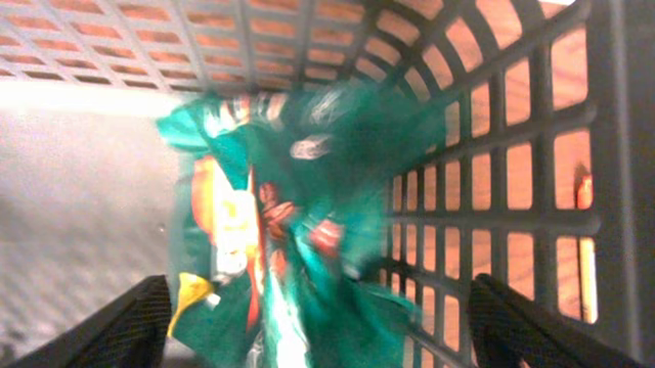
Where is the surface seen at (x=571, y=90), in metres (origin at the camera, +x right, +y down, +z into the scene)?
(0.292, -0.109, 0.389)

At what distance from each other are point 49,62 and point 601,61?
32.9cm

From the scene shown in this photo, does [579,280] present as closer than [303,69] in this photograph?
No

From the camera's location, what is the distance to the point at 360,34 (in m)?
0.195

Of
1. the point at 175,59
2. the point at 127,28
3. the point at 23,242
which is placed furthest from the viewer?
the point at 23,242

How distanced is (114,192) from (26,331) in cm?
13.1

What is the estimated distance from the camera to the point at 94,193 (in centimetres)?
28.3

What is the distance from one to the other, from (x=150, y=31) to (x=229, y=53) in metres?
0.047

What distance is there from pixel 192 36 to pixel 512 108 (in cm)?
34.1

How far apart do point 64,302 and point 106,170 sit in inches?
4.53

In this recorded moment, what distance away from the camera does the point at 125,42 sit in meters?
0.211

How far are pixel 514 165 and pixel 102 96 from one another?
41.6 centimetres

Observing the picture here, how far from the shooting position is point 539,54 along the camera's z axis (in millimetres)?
134

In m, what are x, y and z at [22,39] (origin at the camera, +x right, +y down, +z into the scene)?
(-0.201, -0.095, 0.219)

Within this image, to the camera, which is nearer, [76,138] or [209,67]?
[209,67]

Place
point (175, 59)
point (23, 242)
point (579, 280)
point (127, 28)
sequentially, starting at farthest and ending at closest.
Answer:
1. point (579, 280)
2. point (23, 242)
3. point (175, 59)
4. point (127, 28)

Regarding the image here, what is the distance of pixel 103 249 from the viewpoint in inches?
11.09

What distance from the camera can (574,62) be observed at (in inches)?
15.47

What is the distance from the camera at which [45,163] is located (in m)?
0.279

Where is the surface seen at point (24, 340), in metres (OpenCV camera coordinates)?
(-0.246, 0.130, 0.270)

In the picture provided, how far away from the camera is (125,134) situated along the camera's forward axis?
0.290 m

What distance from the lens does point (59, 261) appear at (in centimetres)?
27.7

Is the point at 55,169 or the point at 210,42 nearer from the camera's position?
the point at 210,42
